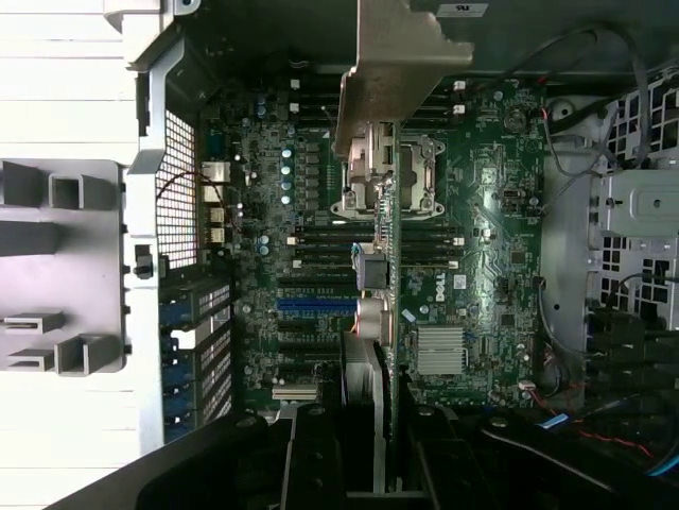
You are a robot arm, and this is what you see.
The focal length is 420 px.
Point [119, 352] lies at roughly 40.9 centimeters from the camera.
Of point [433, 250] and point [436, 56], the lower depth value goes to point [436, 56].
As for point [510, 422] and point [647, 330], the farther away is point [647, 330].
